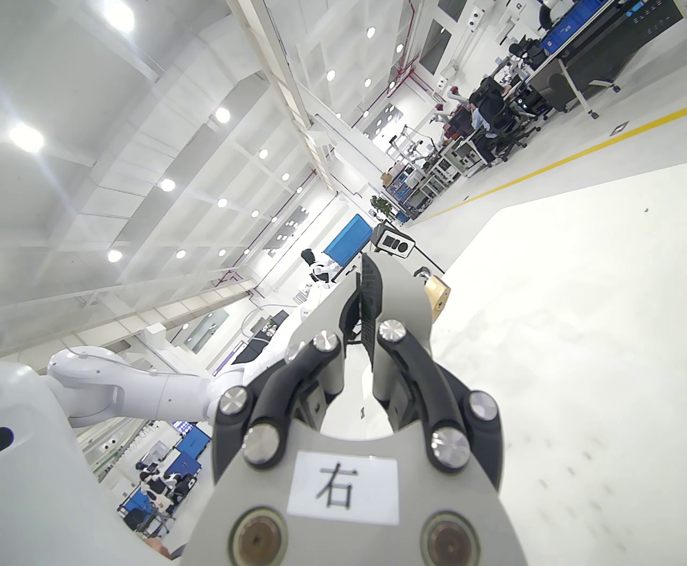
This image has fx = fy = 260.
How much distance separates the camera from the surface at (594, 433)?
Answer: Its depth is about 0.6 feet.
Tell me how far it is between the surface at (531, 236) and the surface at (236, 276).
Answer: It's about 25.2 feet.
Give the depth of the surface at (531, 236) relative to the camera.
Answer: Maybe 1.5 feet.
What's the camera depth reading for the surface at (255, 236)?
Answer: That's 23.5 feet.
depth of the surface at (355, 90)
Answer: Approximately 20.2 feet.
